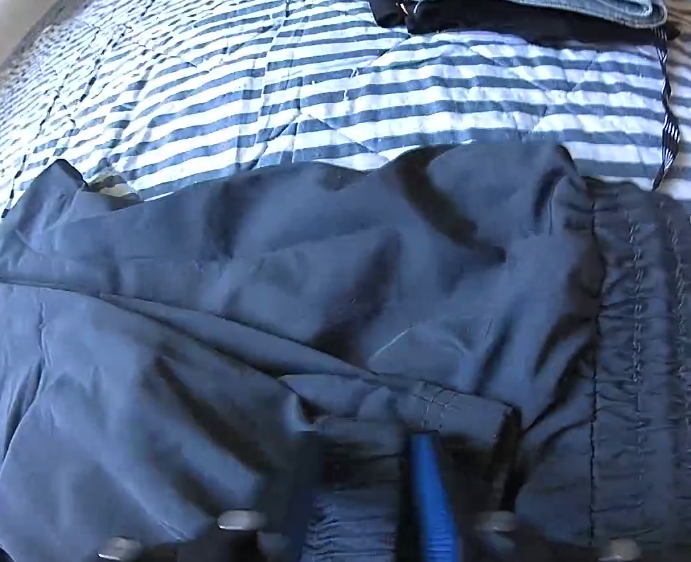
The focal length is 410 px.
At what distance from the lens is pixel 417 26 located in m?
0.226

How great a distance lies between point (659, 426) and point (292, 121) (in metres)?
0.222

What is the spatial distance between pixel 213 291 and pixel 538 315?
0.125 m

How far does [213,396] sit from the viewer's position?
0.137 m

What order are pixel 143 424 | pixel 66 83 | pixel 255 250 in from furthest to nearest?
pixel 66 83, pixel 255 250, pixel 143 424

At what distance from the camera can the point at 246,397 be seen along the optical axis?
13.6 centimetres

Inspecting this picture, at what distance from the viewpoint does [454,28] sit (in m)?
0.228

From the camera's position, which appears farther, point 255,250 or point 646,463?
point 255,250

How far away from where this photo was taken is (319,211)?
0.502ft

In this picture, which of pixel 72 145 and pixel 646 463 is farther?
pixel 72 145

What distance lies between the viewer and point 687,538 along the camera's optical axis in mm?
73

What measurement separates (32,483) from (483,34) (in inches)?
14.57

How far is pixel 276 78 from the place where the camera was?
0.784 ft

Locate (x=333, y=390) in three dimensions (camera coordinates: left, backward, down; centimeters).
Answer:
(0.4, -13.0, 3.6)

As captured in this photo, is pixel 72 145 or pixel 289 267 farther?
pixel 72 145

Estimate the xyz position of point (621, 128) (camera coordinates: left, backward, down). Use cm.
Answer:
(-14.6, -17.4, -8.9)

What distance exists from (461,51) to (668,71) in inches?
5.78

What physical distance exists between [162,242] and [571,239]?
0.169 metres

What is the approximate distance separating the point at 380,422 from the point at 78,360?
146 millimetres

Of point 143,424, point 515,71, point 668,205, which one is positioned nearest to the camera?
point 668,205

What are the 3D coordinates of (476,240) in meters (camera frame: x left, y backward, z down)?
(-0.043, -0.132, -0.014)

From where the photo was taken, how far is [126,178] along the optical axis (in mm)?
239

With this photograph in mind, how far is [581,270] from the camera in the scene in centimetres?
10.9
